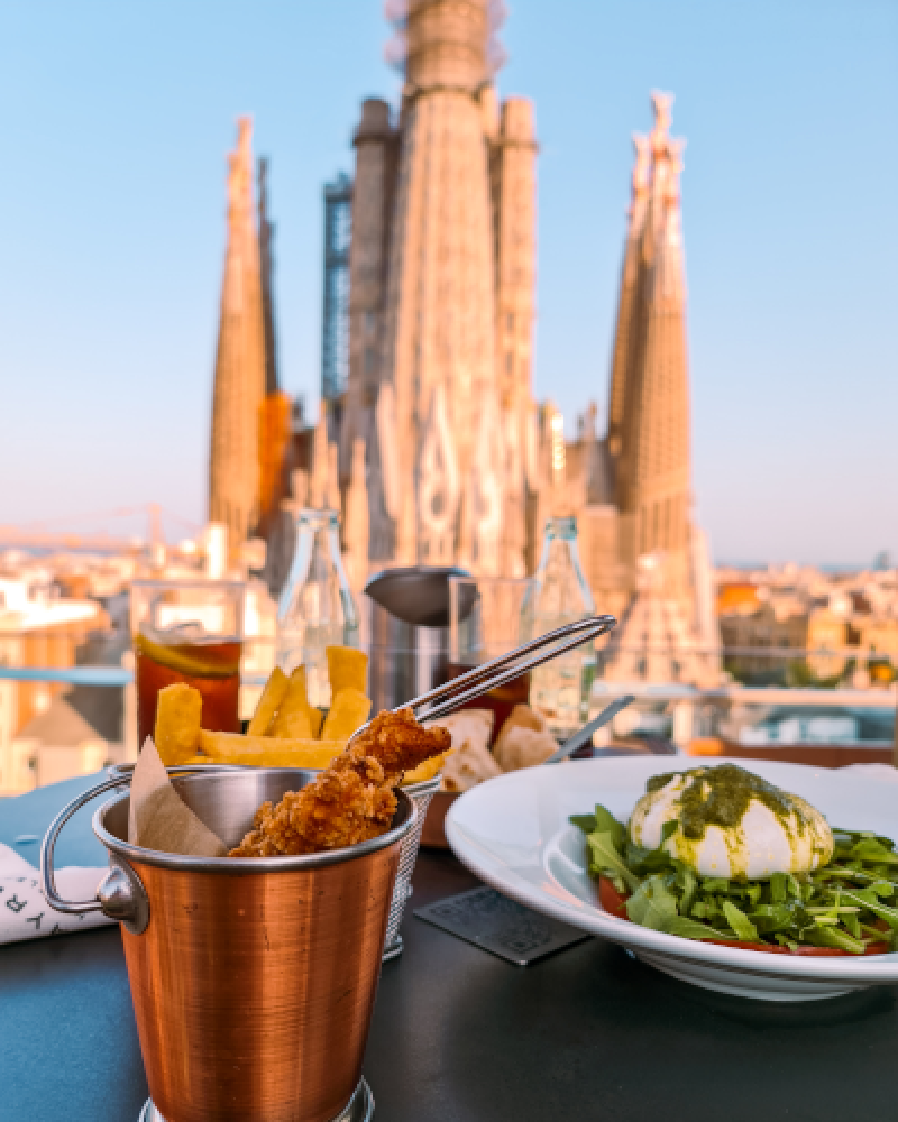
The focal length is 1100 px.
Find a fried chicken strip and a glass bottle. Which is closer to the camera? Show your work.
Fried chicken strip: at (346, 791), depth ≈ 35.0 cm
Glass bottle: at (553, 613), depth ≈ 85.1 cm
Depths: 35.0 < 85.1
Closer to the camera: fried chicken strip
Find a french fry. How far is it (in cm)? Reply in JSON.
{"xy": [268, 750], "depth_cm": 47.2}
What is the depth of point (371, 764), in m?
0.36
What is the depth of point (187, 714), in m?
0.48
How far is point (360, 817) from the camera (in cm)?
35.4
